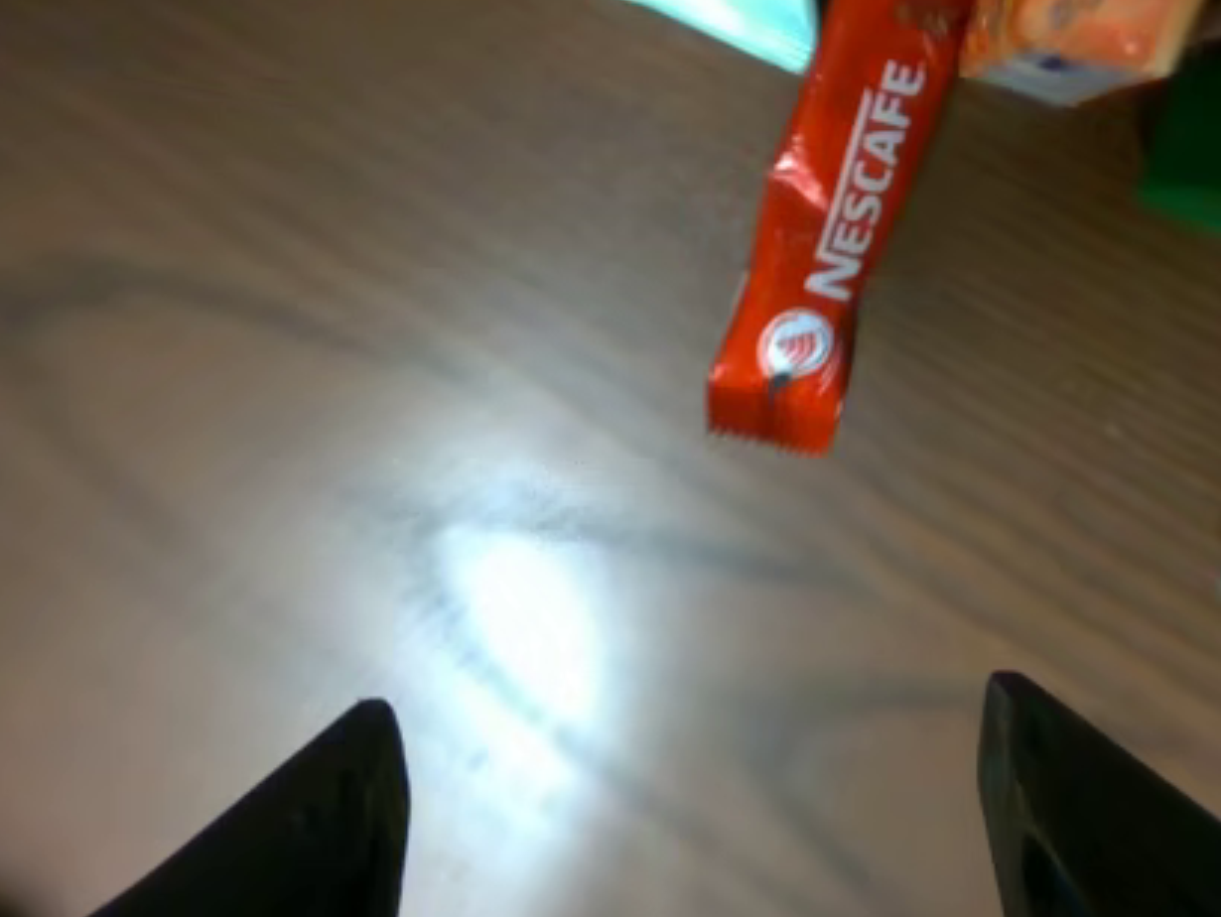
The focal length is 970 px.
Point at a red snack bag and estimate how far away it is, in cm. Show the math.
Position in the image: (880, 75)
Edges: (786, 134), (913, 177)
Size in pixels = √((913 - 786)² + (177 - 134)²) = 134 px
True size ≈ 2.6 cm
Distance from the camera = focal length · true size / size in pixels = 970 · 2.6 / 134 = 18.8 cm
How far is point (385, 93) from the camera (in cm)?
21.1
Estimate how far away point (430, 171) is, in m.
0.213
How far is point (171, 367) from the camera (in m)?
0.230
